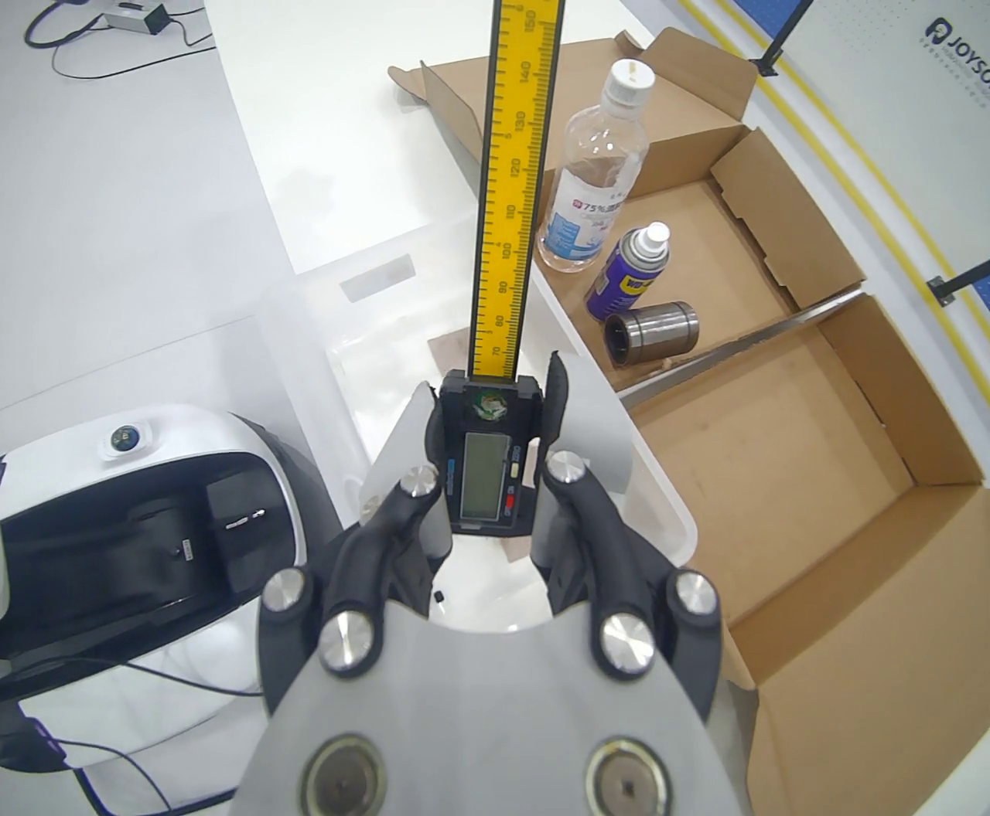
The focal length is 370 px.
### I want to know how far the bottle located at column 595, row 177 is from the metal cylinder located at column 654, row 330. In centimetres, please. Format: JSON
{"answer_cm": 13.7}

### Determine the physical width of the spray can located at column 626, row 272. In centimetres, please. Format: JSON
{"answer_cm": 4.2}

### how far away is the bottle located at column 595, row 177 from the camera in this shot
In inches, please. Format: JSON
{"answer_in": 10.9}

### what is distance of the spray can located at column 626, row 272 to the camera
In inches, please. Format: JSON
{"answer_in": 11.9}

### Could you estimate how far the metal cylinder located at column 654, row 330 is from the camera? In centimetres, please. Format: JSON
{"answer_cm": 32.9}

